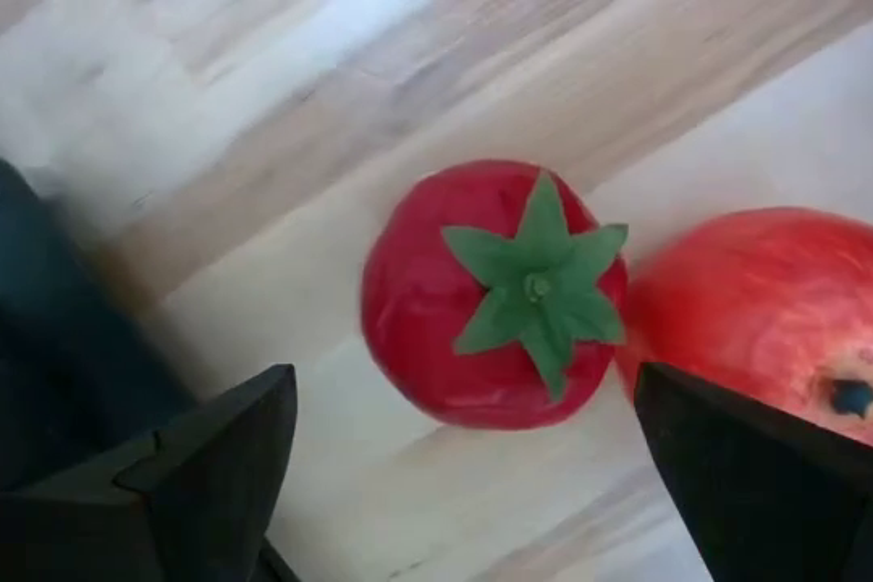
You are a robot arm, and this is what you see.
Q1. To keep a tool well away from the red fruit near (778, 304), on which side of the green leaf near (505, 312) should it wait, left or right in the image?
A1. left

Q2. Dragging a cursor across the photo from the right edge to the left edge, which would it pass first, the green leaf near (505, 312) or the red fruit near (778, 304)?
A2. the red fruit

